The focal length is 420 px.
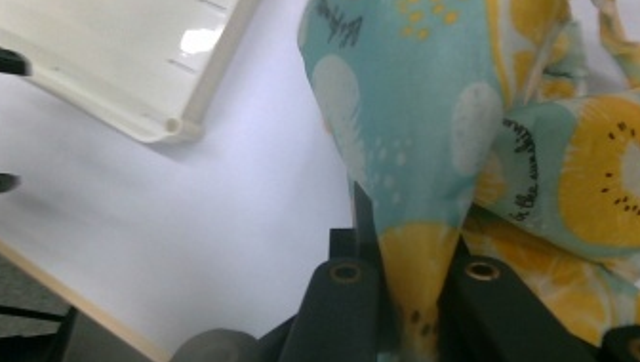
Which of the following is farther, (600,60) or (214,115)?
(214,115)

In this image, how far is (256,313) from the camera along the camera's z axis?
0.352m

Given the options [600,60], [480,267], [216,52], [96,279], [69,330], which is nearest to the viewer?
[480,267]

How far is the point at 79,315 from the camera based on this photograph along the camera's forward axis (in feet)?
1.747

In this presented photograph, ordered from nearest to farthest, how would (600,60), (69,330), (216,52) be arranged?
(600,60) < (216,52) < (69,330)

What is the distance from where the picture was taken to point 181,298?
373 mm

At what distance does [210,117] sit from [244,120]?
3.4 centimetres

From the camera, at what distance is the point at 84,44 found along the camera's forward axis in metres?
0.421

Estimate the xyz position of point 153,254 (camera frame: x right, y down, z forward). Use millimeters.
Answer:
(-148, 66, 384)

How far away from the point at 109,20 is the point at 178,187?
0.182 meters

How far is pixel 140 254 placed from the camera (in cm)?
38.8

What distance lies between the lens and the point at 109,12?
416 millimetres

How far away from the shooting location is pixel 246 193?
36.3 cm

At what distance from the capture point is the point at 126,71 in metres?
0.406

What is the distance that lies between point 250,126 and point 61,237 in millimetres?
219

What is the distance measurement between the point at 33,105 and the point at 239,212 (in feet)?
0.819

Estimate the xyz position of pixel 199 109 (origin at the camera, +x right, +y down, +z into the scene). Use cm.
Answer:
(-10.5, -6.3, 37.3)

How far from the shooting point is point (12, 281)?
134.8 centimetres

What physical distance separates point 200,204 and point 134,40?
172mm

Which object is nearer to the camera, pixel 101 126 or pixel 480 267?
pixel 480 267

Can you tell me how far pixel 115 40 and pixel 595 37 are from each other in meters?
0.421

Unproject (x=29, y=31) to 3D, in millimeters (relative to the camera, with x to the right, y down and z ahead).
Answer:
(-292, -151, 439)

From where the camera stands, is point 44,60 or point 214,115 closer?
point 214,115
